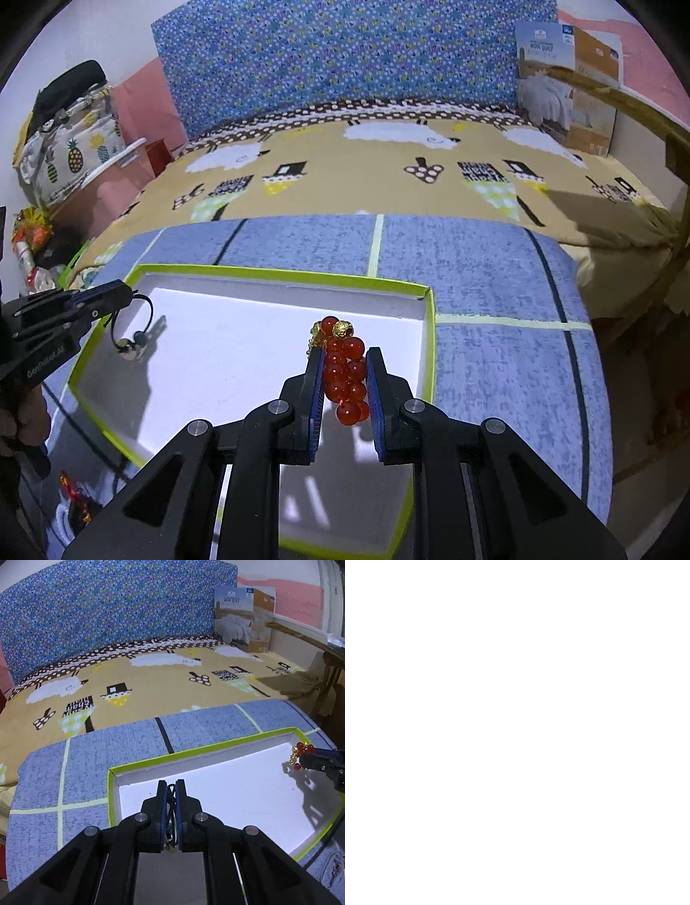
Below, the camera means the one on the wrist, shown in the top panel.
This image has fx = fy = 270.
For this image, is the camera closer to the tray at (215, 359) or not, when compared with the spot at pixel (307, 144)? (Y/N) Y
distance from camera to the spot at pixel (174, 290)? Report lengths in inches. 8.9
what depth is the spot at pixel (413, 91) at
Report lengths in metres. 0.898
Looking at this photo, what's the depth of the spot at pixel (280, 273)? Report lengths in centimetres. 17.8
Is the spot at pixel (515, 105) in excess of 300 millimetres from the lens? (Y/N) Y
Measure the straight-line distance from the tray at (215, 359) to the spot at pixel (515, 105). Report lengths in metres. 1.438
